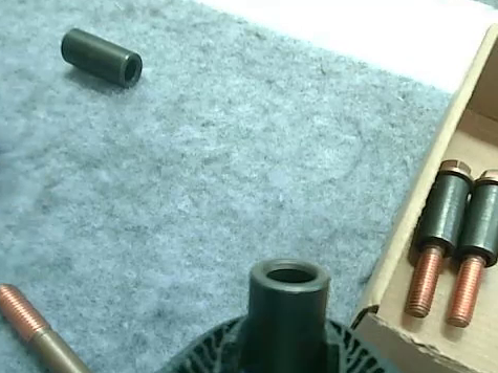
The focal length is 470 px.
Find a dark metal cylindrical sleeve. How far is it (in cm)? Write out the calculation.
Location: (90, 52)
Opposite edges: (94, 73), (107, 41)
Apparent size = √((107 - 94)² + (73 - 41)²) = 35 px
True size ≈ 1.7 cm
Depth = focal length · true size / apparent size = 470 · 1.7 / 35 = 22.8 cm
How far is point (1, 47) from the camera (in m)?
0.24
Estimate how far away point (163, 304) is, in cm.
19.1
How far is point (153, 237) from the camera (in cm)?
20.4
